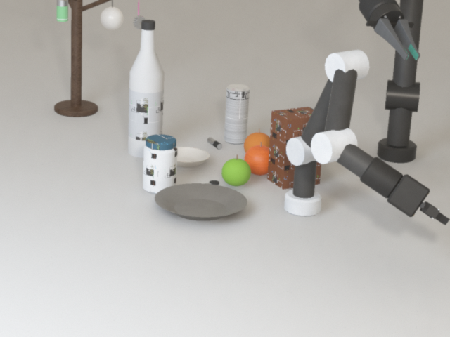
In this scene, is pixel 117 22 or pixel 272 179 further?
pixel 117 22

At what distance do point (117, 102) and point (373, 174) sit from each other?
111.7 cm

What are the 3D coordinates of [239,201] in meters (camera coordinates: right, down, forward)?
(0.029, 0.065, 2.394)

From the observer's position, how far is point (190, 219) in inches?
91.74

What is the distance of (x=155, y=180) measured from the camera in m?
2.436

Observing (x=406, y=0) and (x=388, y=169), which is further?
(x=406, y=0)

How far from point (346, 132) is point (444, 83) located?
4.404 feet

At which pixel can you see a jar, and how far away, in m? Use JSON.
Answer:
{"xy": [159, 163], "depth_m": 2.422}

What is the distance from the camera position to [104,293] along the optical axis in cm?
201.0

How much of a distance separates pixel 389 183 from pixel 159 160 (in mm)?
540

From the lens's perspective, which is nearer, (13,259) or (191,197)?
(13,259)

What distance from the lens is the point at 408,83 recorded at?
267.4cm

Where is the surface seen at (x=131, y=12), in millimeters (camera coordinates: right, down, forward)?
(-317, -525, 4042)

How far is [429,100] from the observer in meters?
3.217

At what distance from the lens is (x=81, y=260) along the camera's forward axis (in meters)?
2.128

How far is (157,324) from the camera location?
6.271ft

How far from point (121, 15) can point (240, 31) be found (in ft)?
3.165

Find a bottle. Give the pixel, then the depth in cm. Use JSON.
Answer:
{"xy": [145, 93], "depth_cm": 261.2}

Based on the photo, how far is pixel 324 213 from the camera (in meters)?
2.399
